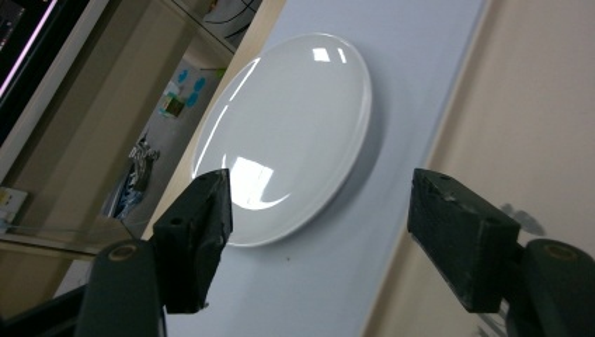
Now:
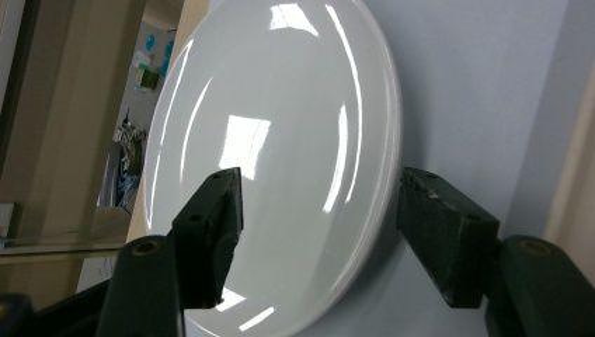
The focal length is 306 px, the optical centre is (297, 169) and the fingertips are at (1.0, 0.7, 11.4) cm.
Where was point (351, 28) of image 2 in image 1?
[351, 66]
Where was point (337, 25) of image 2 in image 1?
[344, 63]
